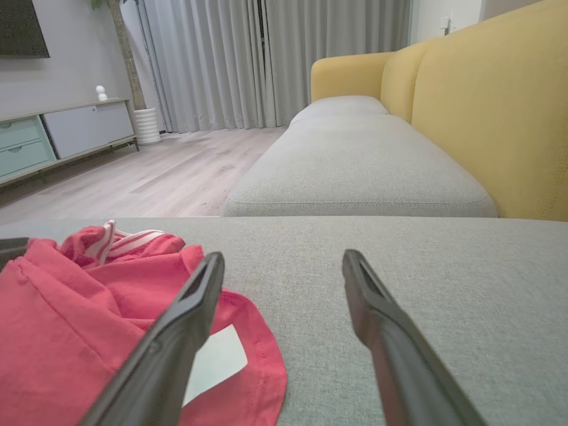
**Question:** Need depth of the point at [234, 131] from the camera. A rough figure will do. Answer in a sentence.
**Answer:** From the lens, the point at [234, 131] is about 358 cm away.

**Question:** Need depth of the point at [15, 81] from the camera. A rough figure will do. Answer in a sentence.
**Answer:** From the lens, the point at [15, 81] is about 212 cm away.

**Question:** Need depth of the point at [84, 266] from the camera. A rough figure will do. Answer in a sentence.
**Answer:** From the lens, the point at [84, 266] is about 21 cm away.

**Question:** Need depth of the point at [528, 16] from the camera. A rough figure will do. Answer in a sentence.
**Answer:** From the lens, the point at [528, 16] is about 58 cm away.

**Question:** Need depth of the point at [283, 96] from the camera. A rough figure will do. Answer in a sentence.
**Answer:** From the lens, the point at [283, 96] is about 358 cm away.

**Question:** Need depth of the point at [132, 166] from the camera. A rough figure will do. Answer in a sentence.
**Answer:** From the lens, the point at [132, 166] is about 240 cm away.

